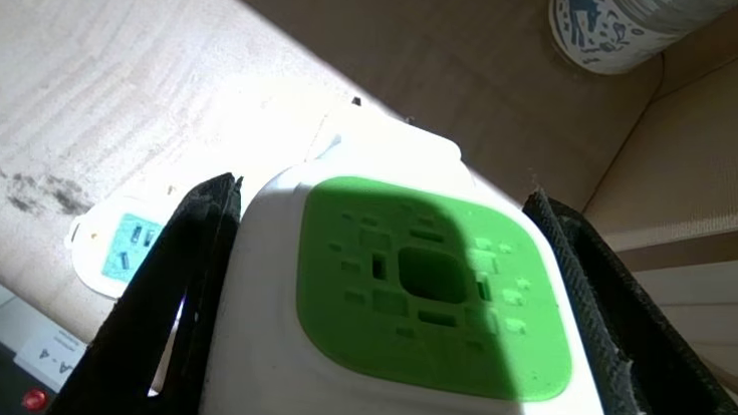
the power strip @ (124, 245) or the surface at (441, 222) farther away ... The power strip @ (124, 245).
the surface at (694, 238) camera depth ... 27.9 centimeters.
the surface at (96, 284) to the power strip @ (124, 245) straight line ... 2.3 centimeters.
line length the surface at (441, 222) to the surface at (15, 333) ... 87.2 centimeters.
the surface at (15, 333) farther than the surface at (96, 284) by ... 49.1 centimeters.
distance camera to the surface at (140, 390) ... 7.5 centimeters.
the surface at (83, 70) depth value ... 35.9 centimeters.
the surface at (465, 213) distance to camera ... 8.9 centimeters.
